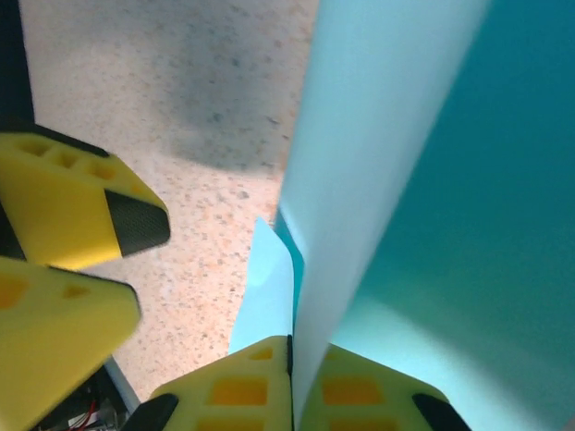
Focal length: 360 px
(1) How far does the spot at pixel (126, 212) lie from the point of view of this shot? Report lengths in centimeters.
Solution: 12.7 cm
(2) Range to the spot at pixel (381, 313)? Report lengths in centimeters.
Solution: 10.8 cm
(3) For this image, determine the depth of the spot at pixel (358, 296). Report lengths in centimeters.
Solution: 11.3 cm
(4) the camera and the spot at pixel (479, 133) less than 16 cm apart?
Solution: yep
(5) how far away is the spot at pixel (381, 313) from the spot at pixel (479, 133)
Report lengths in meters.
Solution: 0.057 m
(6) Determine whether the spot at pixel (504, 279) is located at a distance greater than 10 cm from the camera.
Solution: nope
